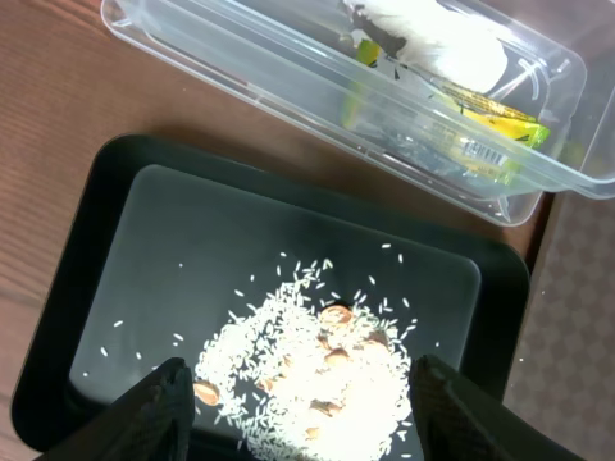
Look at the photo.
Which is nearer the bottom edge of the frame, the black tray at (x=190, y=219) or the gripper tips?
The gripper tips are closer to the bottom edge than the black tray at (x=190, y=219).
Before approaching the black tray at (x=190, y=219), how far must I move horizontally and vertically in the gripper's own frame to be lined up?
Move 0.072 meters left and 0.044 meters down.
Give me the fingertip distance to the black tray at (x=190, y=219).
The black tray at (x=190, y=219) is 0.201 meters away.
